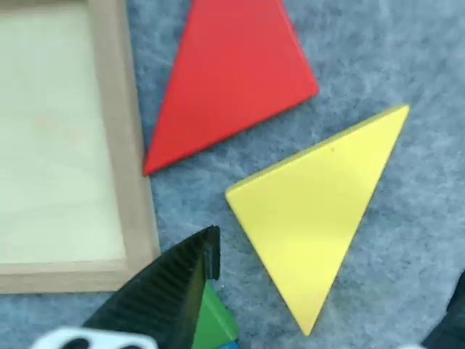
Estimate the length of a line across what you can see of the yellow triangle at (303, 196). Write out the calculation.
Physical span: about 4.1 cm
Endpoints: (253, 174), (359, 221)
Span in pixels = sqrt((359 - 253)^2 + (221 - 174)^2) = 116 px
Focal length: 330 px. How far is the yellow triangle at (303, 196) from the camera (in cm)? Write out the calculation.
Depth = focal length * physical span / span in pixels = 330 * 4.1 / 116 = 11.7 cm
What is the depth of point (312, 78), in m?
0.11
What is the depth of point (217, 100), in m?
0.11
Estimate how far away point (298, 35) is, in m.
0.11
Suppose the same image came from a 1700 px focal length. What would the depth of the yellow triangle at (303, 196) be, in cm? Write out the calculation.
Depth = focal length * physical span / span in pixels = 1700 * 4.1 / 116 = 60.1 cm
